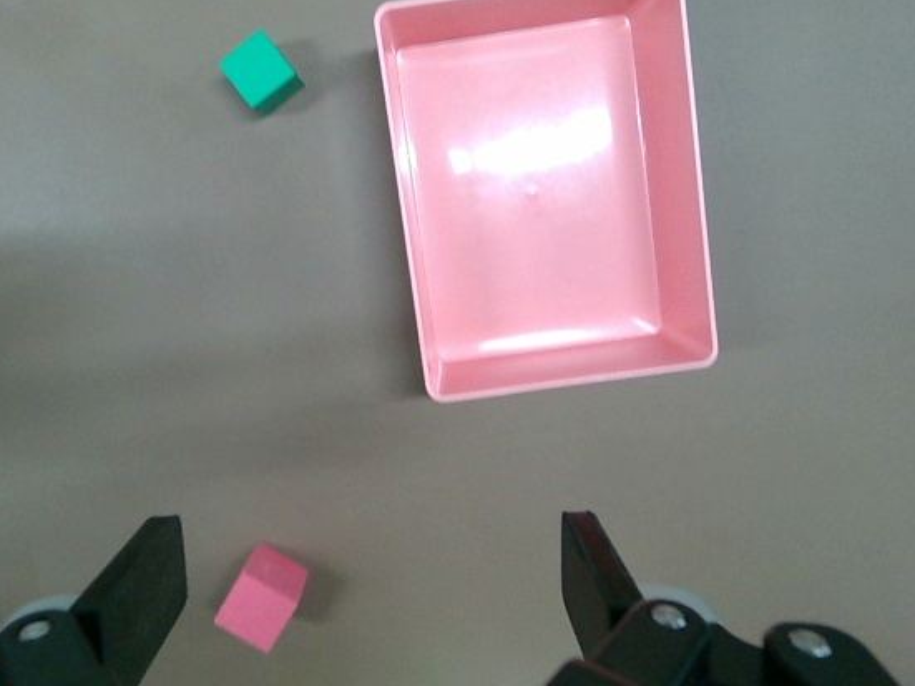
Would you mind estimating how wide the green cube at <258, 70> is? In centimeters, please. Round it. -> 5 centimeters
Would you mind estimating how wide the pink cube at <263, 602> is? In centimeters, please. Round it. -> 6 centimeters
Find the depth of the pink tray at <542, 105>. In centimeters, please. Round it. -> 60 centimeters
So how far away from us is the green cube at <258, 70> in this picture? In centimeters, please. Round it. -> 56 centimeters
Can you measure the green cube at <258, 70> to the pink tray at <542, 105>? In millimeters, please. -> 259 millimeters
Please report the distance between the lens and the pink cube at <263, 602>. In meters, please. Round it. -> 0.60 meters
